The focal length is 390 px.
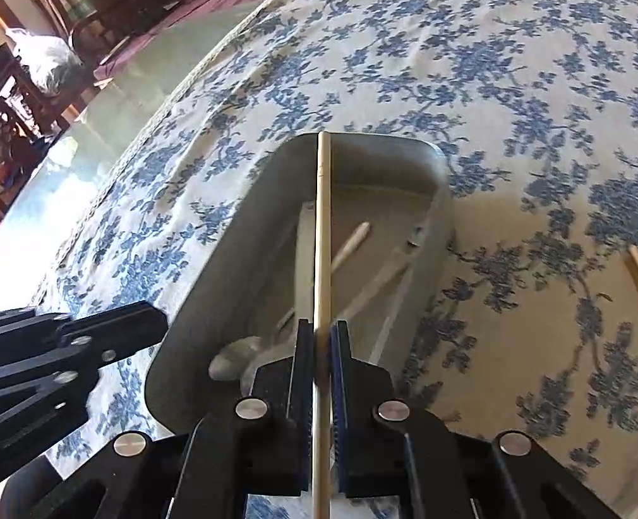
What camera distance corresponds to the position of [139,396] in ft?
0.867

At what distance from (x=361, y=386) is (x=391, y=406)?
0.036ft

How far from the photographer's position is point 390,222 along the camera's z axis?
0.262 metres

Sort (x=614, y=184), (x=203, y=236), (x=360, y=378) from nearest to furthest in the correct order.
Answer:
(x=360, y=378), (x=614, y=184), (x=203, y=236)

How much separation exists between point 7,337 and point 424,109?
1.116ft

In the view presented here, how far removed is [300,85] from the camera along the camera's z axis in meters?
0.398

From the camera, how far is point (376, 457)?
2.80 inches

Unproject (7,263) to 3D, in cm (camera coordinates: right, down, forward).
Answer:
(-51.7, 1.6, 49.4)

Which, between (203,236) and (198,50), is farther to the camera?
(198,50)

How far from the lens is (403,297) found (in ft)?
0.580

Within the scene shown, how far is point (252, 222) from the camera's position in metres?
0.259

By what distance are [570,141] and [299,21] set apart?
0.443 metres

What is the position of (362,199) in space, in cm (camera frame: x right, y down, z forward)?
(3.2, -4.4, 28.0)

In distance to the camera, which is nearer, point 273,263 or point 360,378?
point 360,378

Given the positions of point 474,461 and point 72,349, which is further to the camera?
point 72,349

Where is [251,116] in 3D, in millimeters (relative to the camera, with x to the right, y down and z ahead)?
(-74, -157, 404)

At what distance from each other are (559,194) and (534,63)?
0.539 feet

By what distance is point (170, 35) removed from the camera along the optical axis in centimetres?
75.8

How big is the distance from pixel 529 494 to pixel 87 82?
6.416 ft

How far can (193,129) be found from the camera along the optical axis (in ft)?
1.450

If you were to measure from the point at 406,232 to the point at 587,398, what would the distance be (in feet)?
0.512

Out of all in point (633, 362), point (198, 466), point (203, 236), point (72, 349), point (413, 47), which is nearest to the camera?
point (198, 466)

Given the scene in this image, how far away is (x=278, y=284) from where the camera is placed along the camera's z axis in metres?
0.272
